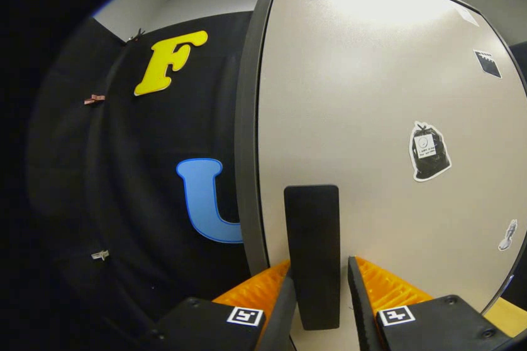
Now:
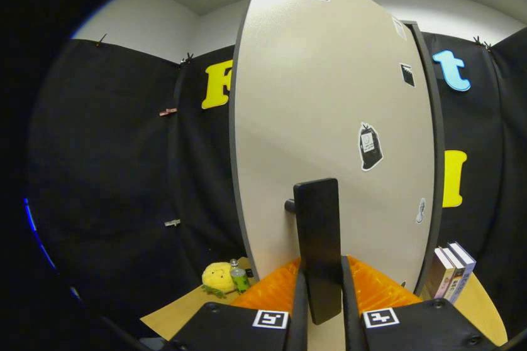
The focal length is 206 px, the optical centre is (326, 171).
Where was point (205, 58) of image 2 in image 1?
[157, 34]
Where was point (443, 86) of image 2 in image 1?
hidden
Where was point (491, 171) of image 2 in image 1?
hidden
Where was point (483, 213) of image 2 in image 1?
hidden
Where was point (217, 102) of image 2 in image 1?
[155, 86]
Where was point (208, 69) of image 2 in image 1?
[155, 45]
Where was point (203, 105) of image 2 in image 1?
[136, 91]
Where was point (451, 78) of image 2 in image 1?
hidden
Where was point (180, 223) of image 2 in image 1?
[109, 255]
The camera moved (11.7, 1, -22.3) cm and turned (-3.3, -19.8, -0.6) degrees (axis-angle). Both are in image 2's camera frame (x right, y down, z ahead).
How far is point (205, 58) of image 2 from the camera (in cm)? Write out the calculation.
Same point in image 1: (157, 34)
Lens distortion: too large to triangulate
Estimated depth ≈ 78.9 cm
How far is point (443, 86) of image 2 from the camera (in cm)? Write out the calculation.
Same point in image 1: hidden, so can't triangulate
Estimated depth ≈ 76.1 cm
